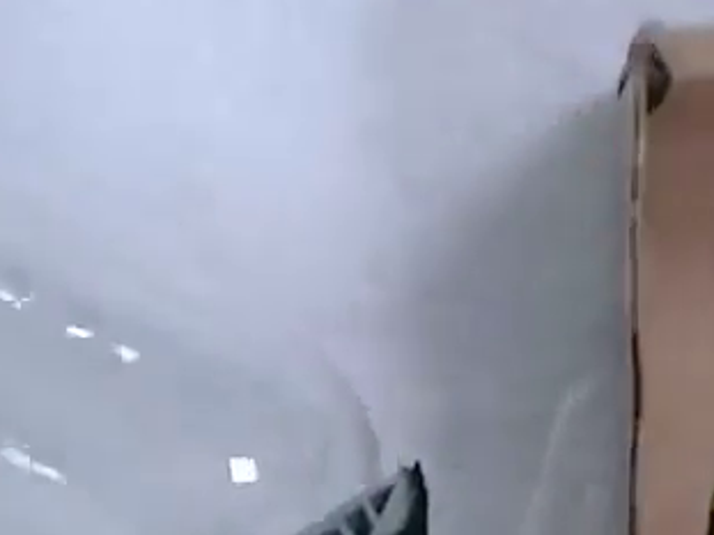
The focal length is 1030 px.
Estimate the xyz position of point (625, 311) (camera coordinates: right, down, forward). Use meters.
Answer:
(0.038, 0.006, 0.145)

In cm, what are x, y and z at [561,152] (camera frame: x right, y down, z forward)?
(2.9, -1.6, 14.6)

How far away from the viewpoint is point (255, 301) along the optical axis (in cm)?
15.3

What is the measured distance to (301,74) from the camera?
151 mm

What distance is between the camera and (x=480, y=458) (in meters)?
0.149

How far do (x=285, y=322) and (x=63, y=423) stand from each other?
0.036 m

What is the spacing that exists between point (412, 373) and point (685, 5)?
0.065 meters

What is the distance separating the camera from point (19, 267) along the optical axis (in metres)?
0.158

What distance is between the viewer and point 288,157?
15.2cm

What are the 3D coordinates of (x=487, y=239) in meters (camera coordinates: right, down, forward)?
(0.019, -0.004, 0.148)

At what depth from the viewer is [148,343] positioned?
6.14 inches

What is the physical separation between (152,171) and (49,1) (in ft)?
0.089

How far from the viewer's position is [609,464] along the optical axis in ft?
0.481

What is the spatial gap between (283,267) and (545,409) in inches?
1.70

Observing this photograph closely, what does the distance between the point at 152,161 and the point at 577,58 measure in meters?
0.062

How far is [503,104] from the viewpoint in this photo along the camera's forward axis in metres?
0.147

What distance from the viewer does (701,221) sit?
14.2cm
